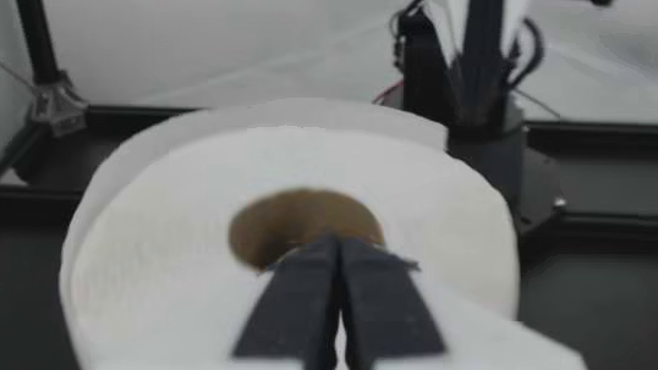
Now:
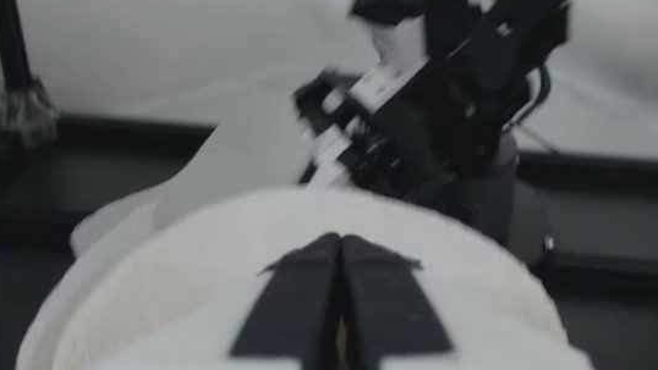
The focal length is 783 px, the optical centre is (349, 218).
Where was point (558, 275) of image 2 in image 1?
[569, 229]
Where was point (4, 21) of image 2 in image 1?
[31, 17]
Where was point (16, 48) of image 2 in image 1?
[44, 42]
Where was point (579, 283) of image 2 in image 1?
[587, 238]
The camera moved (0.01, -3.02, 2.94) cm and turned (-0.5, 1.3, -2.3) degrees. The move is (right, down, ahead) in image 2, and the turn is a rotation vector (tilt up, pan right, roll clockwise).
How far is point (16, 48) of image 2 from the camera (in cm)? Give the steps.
Match in image 1: (44, 42)
Lens distortion: small
Corrected for the turn = (44, 42) rotated by (0.5, -1.3, 2.3) degrees = (30, 21)
Parallax in y = 21 - 48 = -27 px
Pixels from centre = 21 - 218 = -197 px
Depth = (focal length * move down - pixels from centre * move ahead) / parallax = (783 * (-3.02) - (-197) * 2.94) / (-27) = (-2364.66 - (-579.18)) / (-27) = -1785.48 / (-27) = 66.1 cm
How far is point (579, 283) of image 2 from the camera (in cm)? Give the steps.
Match in image 1: (587, 238)
Lens distortion: small
Corrected for the turn = (587, 238) rotated by (0.5, -1.3, 2.3) degrees = (567, 240)
Parallax in y = 240 - 283 = -43 px
Pixels from centre = 240 - 218 = 22 px
Depth = (focal length * move down - pixels from centre * move ahead) / parallax = (783 * (-3.02) - 22 * 2.94) / (-43) = (-2364.66 - 64.68) / (-43) = -2429.34 / (-43) = 56.5 cm
